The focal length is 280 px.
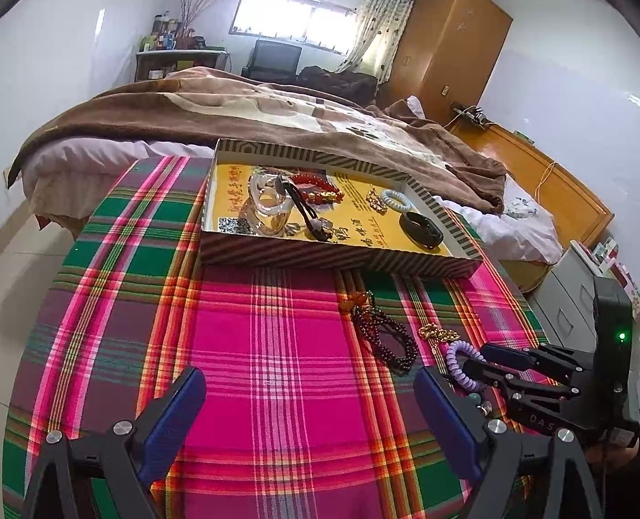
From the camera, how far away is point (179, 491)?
0.090m

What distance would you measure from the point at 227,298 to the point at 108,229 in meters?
0.151

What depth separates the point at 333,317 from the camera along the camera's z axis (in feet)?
0.713

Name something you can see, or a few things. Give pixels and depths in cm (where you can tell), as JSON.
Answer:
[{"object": "brown blanket", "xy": [247, 111], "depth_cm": 78.4}, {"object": "grey cabinet", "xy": [571, 291]}]

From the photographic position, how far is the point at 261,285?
219 millimetres

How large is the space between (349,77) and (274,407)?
8.824 feet

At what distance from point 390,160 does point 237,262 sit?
0.783 meters

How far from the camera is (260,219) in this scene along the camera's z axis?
0.833 ft

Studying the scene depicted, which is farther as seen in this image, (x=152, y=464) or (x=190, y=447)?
(x=190, y=447)

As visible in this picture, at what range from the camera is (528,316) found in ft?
1.064

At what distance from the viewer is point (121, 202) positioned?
0.247m

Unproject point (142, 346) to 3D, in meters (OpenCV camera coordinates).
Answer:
(-0.116, 0.054, 0.147)

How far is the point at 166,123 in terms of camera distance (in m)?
0.524

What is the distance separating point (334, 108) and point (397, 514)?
1.773 metres

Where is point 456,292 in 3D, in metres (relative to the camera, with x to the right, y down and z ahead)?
(0.164, 0.035, 0.302)

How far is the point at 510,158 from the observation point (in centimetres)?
143.2

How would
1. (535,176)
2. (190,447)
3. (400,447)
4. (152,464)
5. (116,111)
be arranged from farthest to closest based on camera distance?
(535,176)
(116,111)
(400,447)
(190,447)
(152,464)

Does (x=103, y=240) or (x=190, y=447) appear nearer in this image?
(x=190, y=447)
